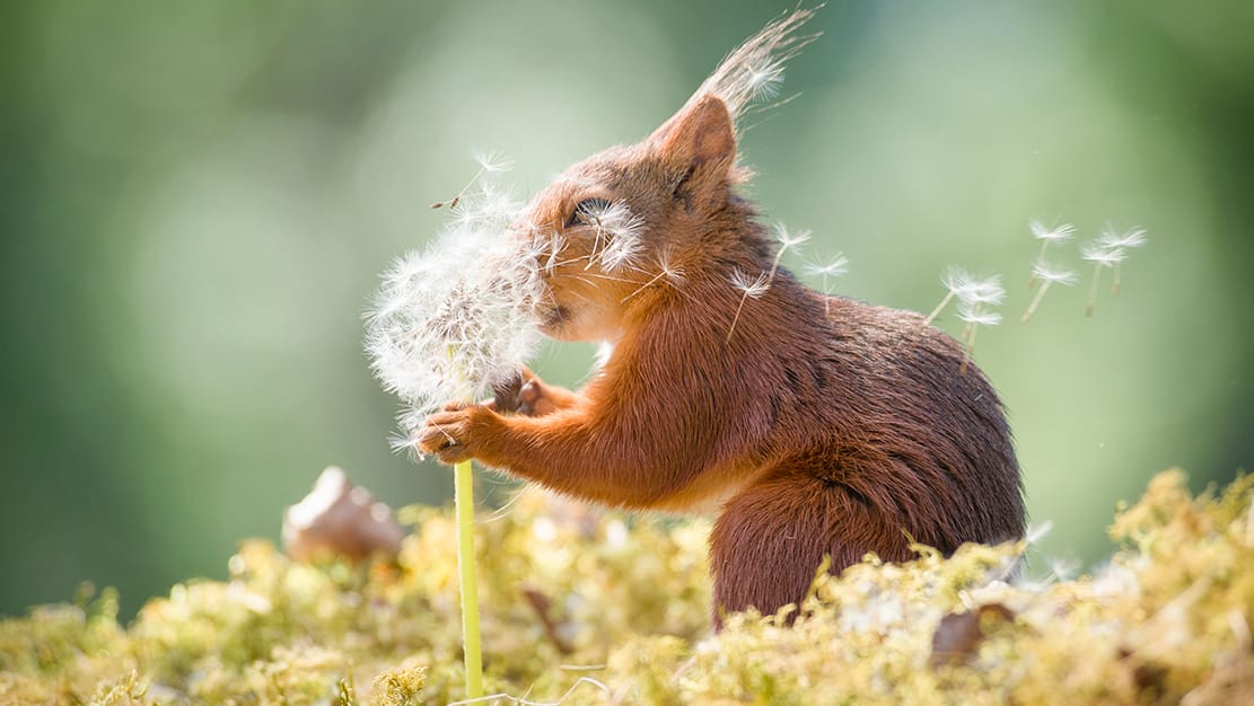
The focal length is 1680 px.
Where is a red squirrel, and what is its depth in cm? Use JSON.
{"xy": [742, 377], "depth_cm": 39.7}
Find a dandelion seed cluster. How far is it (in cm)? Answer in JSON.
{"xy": [456, 310], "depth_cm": 39.6}
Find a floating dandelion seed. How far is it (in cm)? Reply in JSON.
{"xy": [766, 276], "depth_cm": 41.6}
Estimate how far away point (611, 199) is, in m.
0.423
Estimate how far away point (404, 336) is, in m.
0.401
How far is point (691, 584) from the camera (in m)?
0.488
